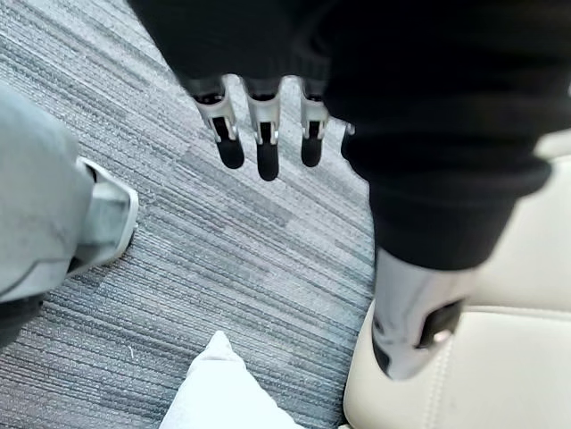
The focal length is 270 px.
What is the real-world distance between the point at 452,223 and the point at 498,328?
0.993 feet

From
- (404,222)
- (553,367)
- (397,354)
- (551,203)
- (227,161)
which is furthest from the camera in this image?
(551,203)

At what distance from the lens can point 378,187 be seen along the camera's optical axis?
0.066m

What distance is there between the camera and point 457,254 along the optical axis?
6.3 cm

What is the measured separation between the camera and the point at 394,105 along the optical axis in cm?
5.5

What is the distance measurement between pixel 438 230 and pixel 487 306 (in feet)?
1.022

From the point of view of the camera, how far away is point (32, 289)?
0.199 meters

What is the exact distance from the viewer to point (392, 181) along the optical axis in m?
0.062

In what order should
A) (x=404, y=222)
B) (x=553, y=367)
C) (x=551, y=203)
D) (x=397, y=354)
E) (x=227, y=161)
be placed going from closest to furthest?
1. (x=404, y=222)
2. (x=397, y=354)
3. (x=227, y=161)
4. (x=553, y=367)
5. (x=551, y=203)

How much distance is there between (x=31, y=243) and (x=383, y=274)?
0.787 feet

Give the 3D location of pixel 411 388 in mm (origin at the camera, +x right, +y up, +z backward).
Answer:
(139, -198, -319)

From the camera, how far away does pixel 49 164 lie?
193 millimetres

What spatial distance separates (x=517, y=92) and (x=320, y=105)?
4.10 inches

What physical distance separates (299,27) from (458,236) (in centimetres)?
5.9

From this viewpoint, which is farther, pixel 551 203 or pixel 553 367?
pixel 551 203

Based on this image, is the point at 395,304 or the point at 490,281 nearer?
the point at 395,304

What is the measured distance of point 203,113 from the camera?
136mm

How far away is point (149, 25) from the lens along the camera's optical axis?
66 millimetres

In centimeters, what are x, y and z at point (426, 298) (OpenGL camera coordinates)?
(3.5, -2.1, -7.2)

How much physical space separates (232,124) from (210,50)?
0.268 feet

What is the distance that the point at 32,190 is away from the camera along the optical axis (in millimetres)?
181

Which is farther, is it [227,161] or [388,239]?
[227,161]

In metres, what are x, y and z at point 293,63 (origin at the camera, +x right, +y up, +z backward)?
(0.000, 0.042, -0.072)
